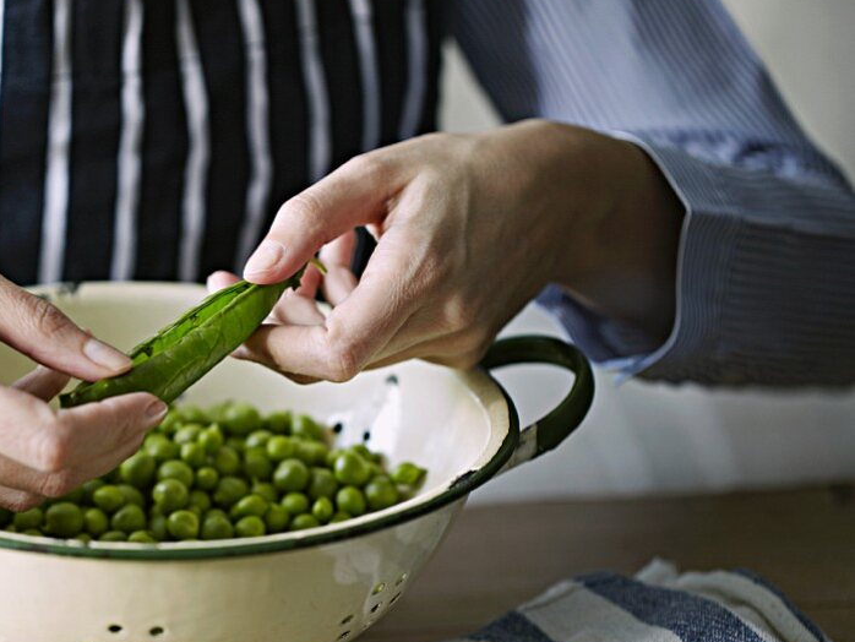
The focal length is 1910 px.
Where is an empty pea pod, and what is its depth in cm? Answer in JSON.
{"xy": [190, 344], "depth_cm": 66.2}
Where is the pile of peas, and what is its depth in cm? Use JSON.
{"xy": [213, 484], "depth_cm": 71.8}
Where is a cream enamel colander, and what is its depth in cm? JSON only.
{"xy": [164, 600], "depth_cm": 60.3}
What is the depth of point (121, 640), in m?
0.615
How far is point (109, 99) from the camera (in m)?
0.879
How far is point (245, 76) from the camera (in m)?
0.899
